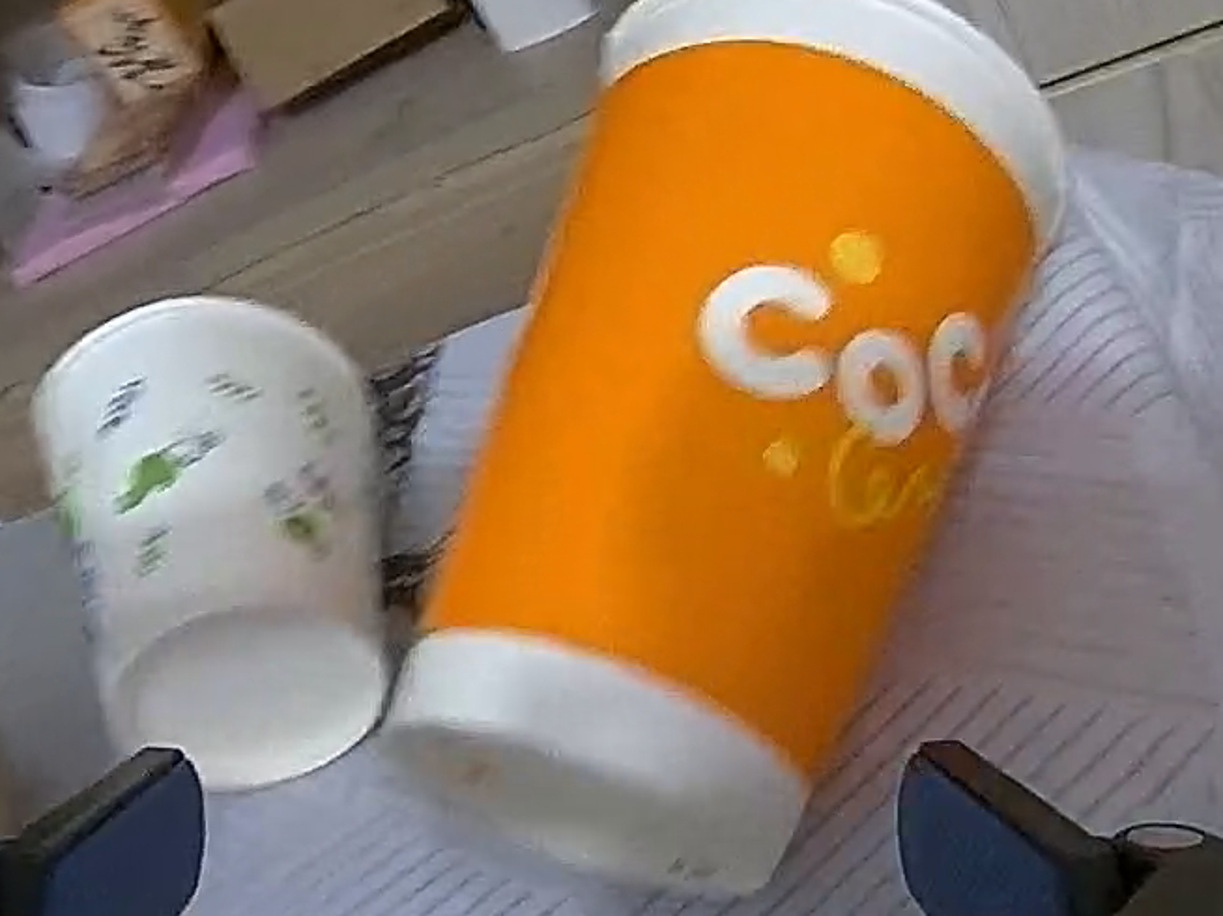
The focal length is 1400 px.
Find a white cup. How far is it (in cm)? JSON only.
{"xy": [227, 528], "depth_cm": 24.3}
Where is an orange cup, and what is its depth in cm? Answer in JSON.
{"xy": [750, 434], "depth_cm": 18.6}
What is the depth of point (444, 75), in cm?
67.9
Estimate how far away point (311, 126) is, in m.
0.71
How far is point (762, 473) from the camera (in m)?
0.18
